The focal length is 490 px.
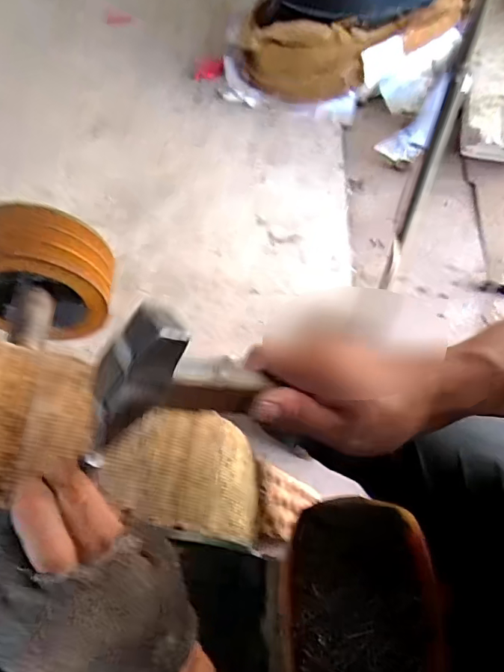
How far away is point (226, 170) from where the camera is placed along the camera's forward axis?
54.20 inches

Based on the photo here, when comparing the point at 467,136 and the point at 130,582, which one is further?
the point at 467,136

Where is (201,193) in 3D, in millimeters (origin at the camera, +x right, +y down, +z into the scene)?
(-131, -360, 1322)

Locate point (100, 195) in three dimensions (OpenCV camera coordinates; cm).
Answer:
(-43.3, -39.5, 146.0)

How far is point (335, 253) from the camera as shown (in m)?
1.201

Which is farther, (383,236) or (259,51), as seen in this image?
(259,51)

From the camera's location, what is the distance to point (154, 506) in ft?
1.126

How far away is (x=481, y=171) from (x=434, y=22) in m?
0.410

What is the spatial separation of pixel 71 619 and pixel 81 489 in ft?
0.192

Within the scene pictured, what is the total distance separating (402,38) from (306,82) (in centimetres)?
25.1

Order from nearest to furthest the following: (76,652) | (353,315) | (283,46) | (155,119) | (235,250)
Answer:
(76,652), (353,315), (235,250), (283,46), (155,119)

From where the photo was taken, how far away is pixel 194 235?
1.270 m

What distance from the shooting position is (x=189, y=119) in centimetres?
156.5

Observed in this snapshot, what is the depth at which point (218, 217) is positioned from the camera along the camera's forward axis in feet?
4.243

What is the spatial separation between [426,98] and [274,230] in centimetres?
58.2

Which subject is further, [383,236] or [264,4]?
[264,4]

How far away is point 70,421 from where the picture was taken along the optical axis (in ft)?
1.084

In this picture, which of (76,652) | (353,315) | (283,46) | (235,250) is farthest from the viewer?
(283,46)

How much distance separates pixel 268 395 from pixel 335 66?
1.315 m

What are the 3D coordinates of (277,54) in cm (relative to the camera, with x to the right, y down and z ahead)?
(6.6, -74.5, 142.2)

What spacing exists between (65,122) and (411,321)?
3.954 ft

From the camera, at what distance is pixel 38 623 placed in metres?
0.195

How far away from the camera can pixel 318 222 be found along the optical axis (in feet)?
4.160
